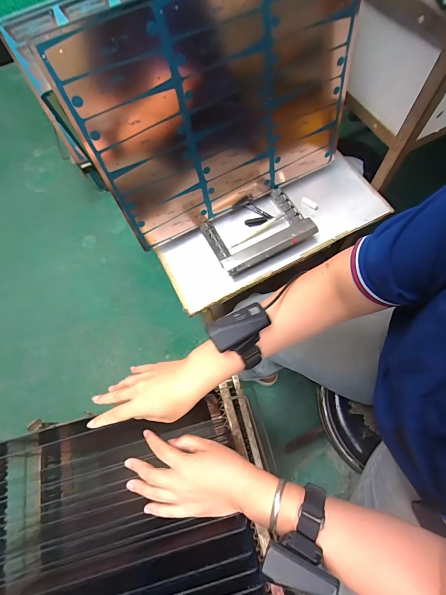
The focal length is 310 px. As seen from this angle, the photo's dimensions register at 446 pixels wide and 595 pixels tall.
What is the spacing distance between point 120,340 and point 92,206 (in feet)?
1.993

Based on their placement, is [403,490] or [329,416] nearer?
[403,490]

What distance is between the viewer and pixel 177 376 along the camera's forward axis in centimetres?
38.3

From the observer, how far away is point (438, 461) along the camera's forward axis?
10.87 inches

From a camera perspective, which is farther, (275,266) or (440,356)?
(275,266)

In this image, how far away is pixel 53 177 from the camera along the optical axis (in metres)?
1.389

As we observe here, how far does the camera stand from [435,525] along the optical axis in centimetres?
40.8

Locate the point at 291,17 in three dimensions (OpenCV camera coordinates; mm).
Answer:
(101, -416, 456)

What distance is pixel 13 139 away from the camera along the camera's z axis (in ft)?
4.901

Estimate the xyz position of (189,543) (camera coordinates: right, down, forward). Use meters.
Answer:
(-0.041, 0.302, 0.377)

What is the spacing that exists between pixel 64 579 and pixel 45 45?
2.022 ft

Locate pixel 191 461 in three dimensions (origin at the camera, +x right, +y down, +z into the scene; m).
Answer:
(-0.039, 0.200, 0.373)

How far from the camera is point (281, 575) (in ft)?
0.965

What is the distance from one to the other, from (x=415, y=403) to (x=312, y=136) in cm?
51.5

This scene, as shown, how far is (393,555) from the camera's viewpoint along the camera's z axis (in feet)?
0.954

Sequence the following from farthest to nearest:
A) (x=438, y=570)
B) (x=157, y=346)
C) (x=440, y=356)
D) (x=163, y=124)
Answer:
(x=157, y=346), (x=163, y=124), (x=438, y=570), (x=440, y=356)

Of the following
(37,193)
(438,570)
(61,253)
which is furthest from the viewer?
(37,193)

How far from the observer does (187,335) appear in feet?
3.500

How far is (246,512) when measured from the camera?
36.0 cm

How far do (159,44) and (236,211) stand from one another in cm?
31.8

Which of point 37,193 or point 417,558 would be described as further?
point 37,193

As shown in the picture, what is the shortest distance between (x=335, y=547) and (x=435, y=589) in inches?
3.30

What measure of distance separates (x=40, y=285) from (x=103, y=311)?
29.8 centimetres
